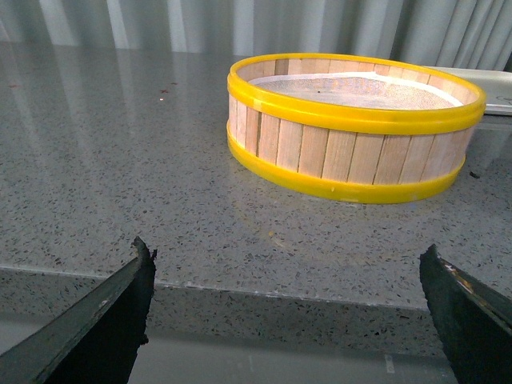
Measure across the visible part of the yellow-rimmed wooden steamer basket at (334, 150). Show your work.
Actual size ≈ 18.5 cm
Opposite edges: (229, 114), (468, 142)
Apparent size = √((468 − 229)² + (142 − 114)²) = 241 px
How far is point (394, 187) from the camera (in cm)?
22.4
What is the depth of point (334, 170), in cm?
22.1
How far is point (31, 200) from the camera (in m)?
0.217
